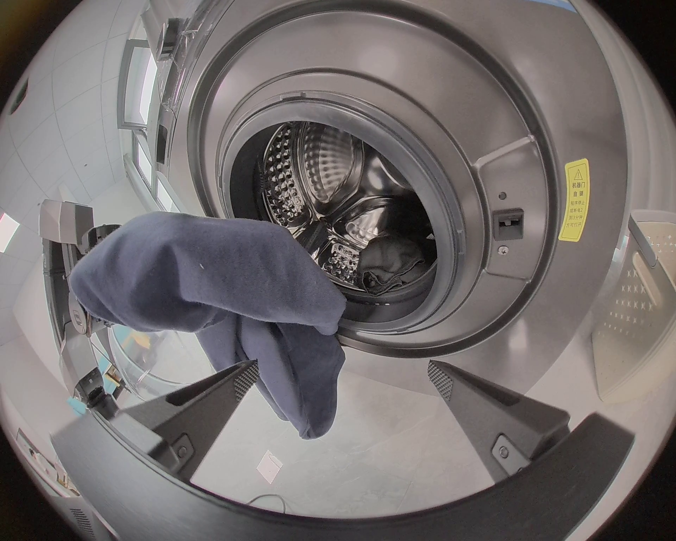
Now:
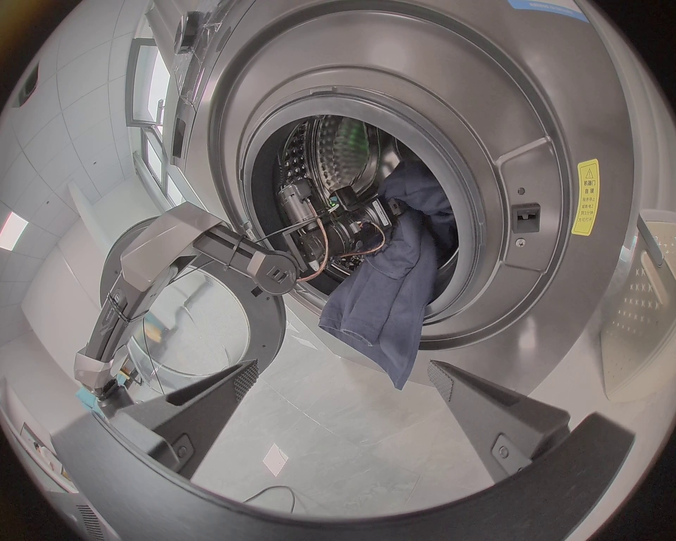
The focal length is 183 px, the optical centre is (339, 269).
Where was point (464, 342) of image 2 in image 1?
[450, 351]
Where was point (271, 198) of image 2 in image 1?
[252, 205]
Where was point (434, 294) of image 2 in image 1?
[415, 304]
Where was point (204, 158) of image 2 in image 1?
[185, 165]
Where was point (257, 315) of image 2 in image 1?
hidden
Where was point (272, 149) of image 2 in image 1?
[251, 155]
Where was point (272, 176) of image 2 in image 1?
[252, 183]
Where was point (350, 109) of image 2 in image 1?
[319, 115]
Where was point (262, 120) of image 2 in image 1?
[237, 127]
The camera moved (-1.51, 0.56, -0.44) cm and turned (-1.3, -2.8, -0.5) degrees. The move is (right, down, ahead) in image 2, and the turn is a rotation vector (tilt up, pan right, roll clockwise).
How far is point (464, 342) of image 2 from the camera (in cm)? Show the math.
Match in image 1: (450, 351)
Lens distortion: too large to triangulate
Depth by eye ≈ 21.8 cm
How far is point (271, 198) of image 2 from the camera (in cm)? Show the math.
Match in image 1: (252, 205)
Lens distortion: too large to triangulate
Depth by eye ≈ 28.2 cm
